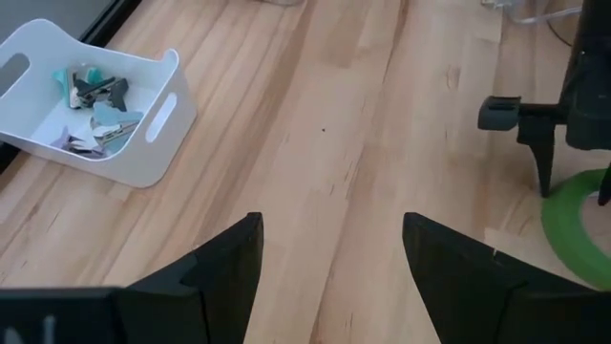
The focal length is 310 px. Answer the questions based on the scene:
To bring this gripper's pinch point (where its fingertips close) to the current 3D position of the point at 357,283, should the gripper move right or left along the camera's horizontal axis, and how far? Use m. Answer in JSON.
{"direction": "right", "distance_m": 0.037}

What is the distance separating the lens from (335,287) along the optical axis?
291mm

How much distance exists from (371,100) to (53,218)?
38.1 centimetres

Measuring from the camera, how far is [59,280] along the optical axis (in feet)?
0.987

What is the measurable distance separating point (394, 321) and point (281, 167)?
19.0cm

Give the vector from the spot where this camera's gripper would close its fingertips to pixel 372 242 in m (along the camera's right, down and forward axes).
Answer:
(0.054, 0.048, 0.199)

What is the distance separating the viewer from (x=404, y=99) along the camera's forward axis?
0.380 metres

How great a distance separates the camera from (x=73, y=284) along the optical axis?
0.299 meters

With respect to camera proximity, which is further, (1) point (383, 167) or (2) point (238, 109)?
(2) point (238, 109)

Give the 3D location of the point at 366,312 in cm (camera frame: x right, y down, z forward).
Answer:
(5.3, 12.6, 28.2)

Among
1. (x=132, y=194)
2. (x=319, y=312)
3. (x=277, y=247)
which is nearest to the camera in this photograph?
(x=319, y=312)

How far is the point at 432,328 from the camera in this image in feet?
0.901

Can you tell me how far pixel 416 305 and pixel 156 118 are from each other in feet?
1.012

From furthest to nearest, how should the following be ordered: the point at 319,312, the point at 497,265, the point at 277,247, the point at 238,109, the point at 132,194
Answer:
the point at 238,109
the point at 132,194
the point at 277,247
the point at 319,312
the point at 497,265

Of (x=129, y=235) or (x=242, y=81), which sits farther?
(x=242, y=81)

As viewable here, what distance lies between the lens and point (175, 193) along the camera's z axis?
0.336 m

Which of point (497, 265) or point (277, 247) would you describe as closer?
point (497, 265)

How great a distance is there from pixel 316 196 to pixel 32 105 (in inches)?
13.84

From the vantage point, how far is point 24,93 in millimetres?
351

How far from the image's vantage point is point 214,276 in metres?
0.063

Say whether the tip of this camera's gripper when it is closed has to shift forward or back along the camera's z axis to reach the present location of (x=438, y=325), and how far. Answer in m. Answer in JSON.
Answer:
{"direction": "back", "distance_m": 0.025}

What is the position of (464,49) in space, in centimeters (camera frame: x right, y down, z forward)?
(21.1, -17.0, 41.4)

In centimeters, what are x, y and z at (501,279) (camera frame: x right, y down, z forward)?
(3.9, 2.1, 6.1)

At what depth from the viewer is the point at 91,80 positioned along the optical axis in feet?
1.227

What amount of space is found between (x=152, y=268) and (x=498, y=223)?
1.153 feet

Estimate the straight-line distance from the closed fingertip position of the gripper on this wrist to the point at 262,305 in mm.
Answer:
211

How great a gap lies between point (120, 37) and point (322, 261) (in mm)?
423
